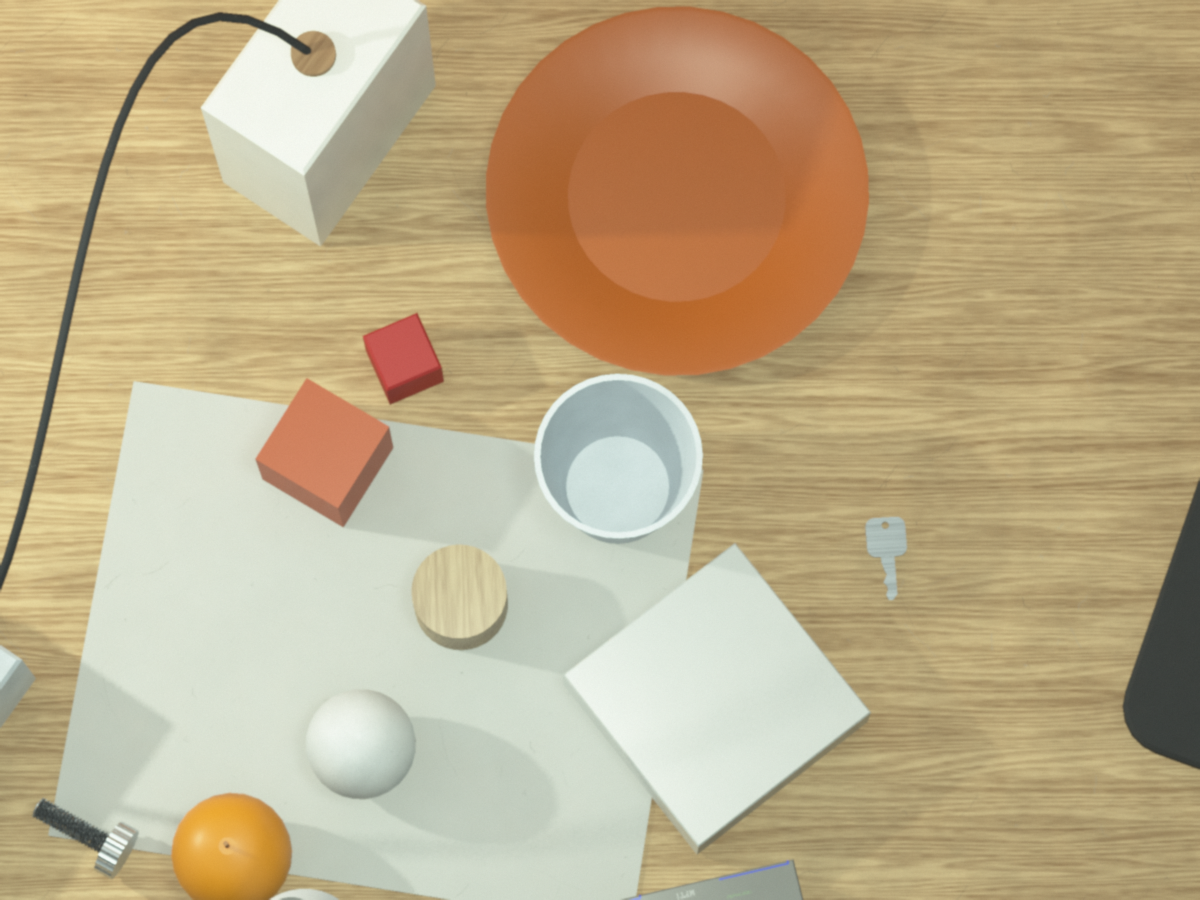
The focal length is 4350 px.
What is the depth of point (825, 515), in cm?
230.0
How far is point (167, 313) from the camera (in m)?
2.324
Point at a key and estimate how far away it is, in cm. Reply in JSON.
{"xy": [887, 547], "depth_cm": 229.3}
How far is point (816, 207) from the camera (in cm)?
232.7
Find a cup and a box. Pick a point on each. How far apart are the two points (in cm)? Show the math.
Cup: at (618, 457), depth ~ 230.1 cm
Box: at (716, 698), depth ~ 224.4 cm
Difference in the image plane ~ 13.4 cm
Depth difference = 230.1 - 224.4 = 5.7 cm
Straight-line distance = sqrt(difference in the image plane**2 + depth difference**2) = sqrt(13.4**2 + 5.7**2) = 14.6 cm
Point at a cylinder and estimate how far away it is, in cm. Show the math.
Position in the image: (460, 597)
Edge pixels: (459, 545), (459, 649)
Span in pixels = 649 - 545 = 104 px
Real span ~ 5.4 cm
Distance from the camera = focal length * real span / span in pixels = 4350 * 5.4 / 104 = 225.9 cm
